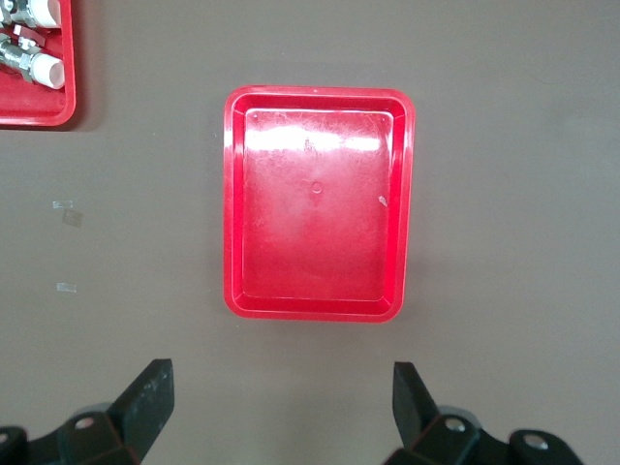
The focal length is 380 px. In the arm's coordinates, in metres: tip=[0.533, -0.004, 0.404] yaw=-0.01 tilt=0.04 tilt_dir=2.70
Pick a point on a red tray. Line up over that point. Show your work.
Red tray: pixel (320, 157)
Where the gripper would land: (311, 246)
Gap right in the image ≈ 0.015 m
Gap up in the image ≈ 0.132 m
Image right, in the arm's axes = (cos(yaw), sin(yaw)) = (cos(-0.01), sin(-0.01)) = (1.000, -0.010)
Image up, in the arm's axes = (-sin(yaw), cos(yaw)) = (0.010, 1.000)
Move = gap right · image right + gap up · image up = 0.015 · (1.000, -0.010) + 0.132 · (0.010, 1.000) = (0.016, 0.132) m
Target = tip + move = (0.533, -0.004) + (0.016, 0.132) = (0.549, 0.128) m
Length of the move = √(0.016² + 0.132²) = 0.133 m
Already lined up (within 0.02 m)? 0.133 ≥ 0.02, so no
